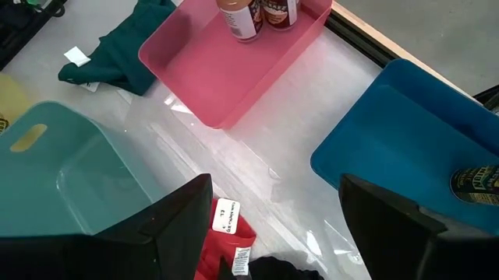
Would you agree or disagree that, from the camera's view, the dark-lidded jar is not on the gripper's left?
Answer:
agree
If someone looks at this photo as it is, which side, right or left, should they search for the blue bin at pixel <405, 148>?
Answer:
right
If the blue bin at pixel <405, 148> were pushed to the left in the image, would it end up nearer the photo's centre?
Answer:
yes
